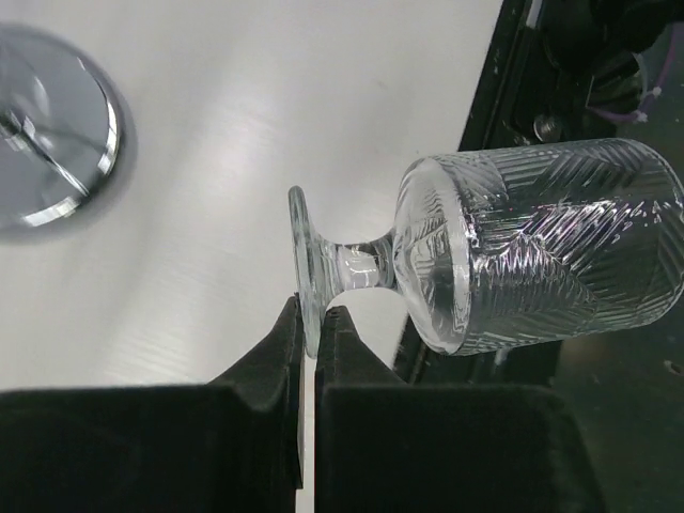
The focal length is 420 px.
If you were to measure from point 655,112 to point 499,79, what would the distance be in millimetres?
187

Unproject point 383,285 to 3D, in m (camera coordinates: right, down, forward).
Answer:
(0.012, 0.008, 0.135)

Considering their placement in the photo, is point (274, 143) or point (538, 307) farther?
point (274, 143)

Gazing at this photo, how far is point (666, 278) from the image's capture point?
0.122 metres

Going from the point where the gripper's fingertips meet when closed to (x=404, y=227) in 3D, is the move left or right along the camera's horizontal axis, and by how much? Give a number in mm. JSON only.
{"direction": "right", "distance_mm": 25}

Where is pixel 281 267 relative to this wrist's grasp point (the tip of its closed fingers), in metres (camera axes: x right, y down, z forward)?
(-0.043, -0.014, 0.181)

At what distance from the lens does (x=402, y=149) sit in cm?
36.6

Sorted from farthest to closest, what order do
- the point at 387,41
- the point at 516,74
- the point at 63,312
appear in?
the point at 516,74 → the point at 387,41 → the point at 63,312

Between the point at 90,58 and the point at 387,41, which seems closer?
the point at 90,58

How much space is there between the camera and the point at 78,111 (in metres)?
0.286

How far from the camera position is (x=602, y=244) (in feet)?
0.383

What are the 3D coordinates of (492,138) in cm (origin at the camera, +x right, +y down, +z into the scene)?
(13.8, -11.6, 39.1)

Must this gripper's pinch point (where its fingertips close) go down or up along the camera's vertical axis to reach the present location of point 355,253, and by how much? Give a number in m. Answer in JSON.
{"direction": "up", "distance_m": 0.021}

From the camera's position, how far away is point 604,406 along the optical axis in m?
0.388

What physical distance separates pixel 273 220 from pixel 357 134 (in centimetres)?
10.5

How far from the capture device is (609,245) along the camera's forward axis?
0.117m

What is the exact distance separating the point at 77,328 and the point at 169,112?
172mm

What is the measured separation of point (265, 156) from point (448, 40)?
0.209 m

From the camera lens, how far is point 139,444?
3.0 cm

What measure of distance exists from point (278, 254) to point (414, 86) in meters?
0.196

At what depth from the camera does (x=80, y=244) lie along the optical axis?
0.972ft

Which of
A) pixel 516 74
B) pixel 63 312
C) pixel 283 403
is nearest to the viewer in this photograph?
pixel 283 403

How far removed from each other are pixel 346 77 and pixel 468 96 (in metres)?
0.118

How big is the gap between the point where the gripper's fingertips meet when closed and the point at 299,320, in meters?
0.030

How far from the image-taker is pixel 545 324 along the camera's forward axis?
125 mm

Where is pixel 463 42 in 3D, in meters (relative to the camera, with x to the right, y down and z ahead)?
(0.112, -0.207, 0.392)

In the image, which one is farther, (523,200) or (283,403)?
(523,200)
